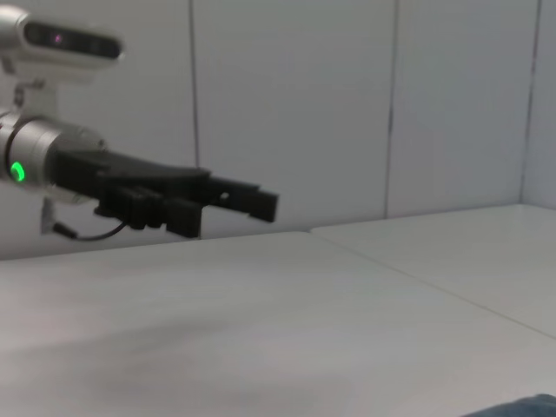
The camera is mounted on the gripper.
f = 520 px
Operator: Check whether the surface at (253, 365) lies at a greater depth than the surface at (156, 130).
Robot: no
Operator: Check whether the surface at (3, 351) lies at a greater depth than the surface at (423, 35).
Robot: no
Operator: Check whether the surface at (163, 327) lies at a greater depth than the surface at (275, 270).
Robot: no
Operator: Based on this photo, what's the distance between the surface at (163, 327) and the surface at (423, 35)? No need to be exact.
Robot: About 682 mm apart.
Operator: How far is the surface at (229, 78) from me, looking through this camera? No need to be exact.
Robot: The camera is 799 mm from the surface at (229, 78).
